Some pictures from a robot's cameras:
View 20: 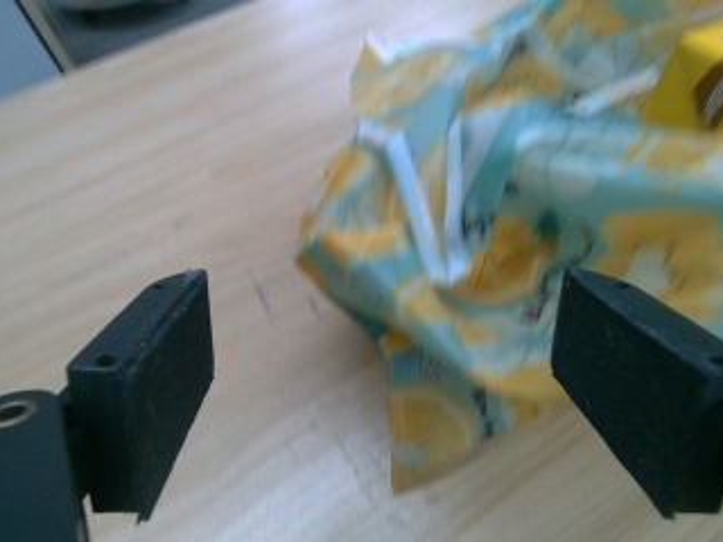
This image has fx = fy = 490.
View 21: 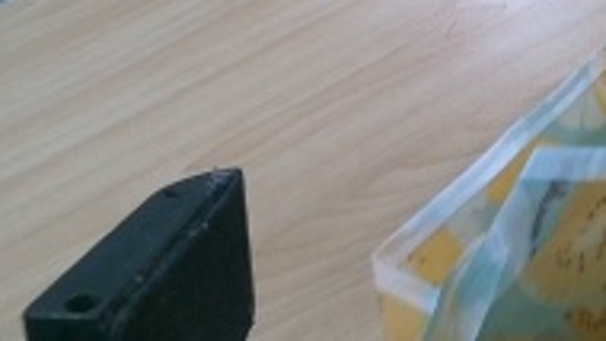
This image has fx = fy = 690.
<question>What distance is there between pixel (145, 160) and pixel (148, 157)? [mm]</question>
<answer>2 mm</answer>
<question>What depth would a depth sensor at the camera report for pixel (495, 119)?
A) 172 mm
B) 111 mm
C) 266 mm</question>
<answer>C</answer>
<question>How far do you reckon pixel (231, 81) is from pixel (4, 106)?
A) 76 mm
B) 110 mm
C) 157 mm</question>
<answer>B</answer>
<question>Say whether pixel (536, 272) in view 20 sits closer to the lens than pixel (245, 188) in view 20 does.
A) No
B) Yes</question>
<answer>B</answer>
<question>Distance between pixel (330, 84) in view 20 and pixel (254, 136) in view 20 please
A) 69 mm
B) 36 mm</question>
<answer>A</answer>
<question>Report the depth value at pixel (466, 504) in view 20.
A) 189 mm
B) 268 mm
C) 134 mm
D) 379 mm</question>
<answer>A</answer>
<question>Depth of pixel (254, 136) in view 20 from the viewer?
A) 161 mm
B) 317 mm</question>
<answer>B</answer>
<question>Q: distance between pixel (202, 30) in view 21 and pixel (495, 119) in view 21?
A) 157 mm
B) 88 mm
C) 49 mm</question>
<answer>A</answer>
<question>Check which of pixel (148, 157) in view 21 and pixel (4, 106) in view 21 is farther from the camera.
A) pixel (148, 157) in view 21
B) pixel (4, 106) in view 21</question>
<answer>B</answer>
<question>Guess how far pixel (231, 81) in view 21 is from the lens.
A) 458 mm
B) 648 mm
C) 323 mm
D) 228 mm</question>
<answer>C</answer>
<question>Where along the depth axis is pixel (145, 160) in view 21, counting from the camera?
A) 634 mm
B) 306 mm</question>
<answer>B</answer>
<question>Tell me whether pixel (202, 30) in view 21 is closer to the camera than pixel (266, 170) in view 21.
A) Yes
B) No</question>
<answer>B</answer>
